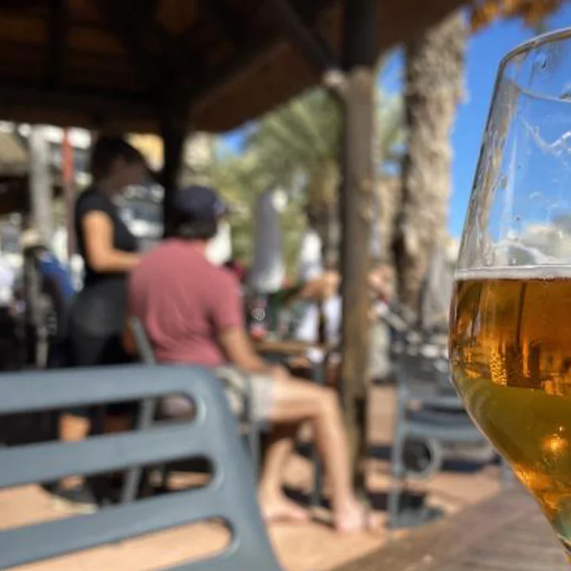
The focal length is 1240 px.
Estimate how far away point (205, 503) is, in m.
2.878
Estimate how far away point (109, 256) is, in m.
5.045
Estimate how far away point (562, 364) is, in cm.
219.2
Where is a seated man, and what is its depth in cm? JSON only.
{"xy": [223, 344], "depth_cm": 475.9}
